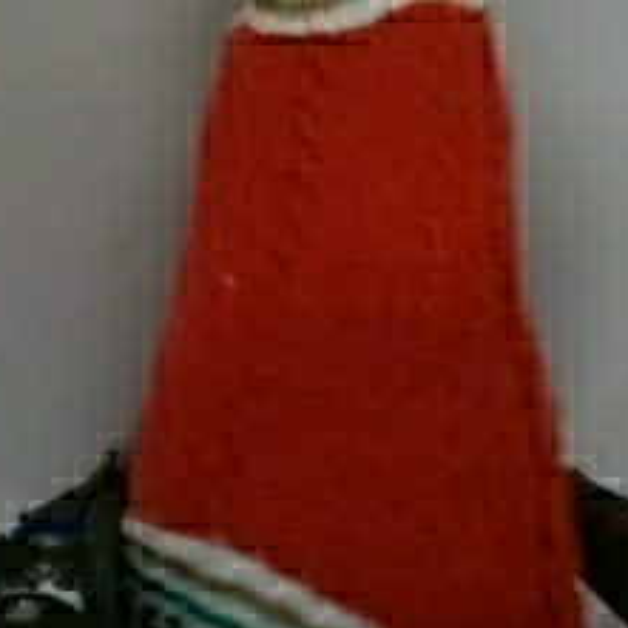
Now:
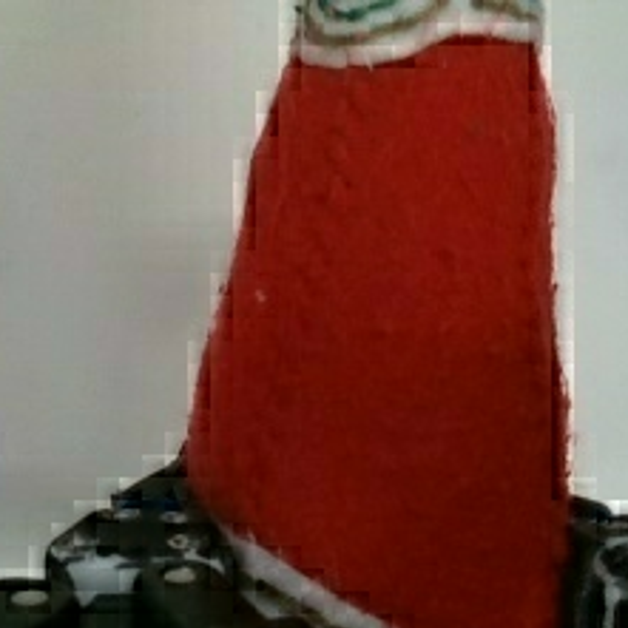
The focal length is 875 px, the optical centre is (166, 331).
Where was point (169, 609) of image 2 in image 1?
on the gripper
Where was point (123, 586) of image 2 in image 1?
on the gripper
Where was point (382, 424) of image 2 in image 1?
moved
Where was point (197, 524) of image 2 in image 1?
on the gripper
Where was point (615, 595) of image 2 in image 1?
on the gripper
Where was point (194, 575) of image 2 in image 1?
on the gripper
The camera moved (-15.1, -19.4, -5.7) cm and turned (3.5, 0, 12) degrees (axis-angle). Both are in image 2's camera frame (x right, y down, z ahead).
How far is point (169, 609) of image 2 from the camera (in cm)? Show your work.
Match in image 1: it moves with the camera, so can't triangulate
Depth by eye ≈ 10.0 cm
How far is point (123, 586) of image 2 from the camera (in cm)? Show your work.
Match in image 1: it moves with the camera, so can't triangulate
Depth by eye ≈ 11.1 cm
